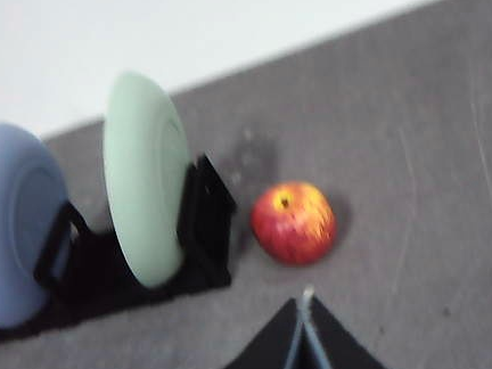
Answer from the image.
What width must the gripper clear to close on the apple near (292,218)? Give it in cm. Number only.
7
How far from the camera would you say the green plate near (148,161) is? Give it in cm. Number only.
40
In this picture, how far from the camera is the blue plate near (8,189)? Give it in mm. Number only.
455
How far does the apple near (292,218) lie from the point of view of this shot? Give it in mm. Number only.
438
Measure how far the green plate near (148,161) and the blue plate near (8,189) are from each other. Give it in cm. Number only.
15
